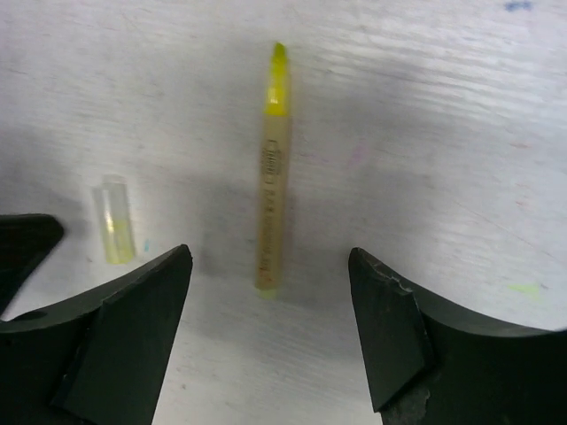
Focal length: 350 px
For a two-finger grasp, how wide is the pen? A rough figure will do.
=> The pen is roughly 1cm across.
Along whichever side is longest, how long is the pen? A rough figure will do.
=> The longest side of the pen is approximately 11cm.
How far off is the pen from whoever took this picture? A rough figure will do.
=> In this image, the depth of the pen is roughly 14cm.
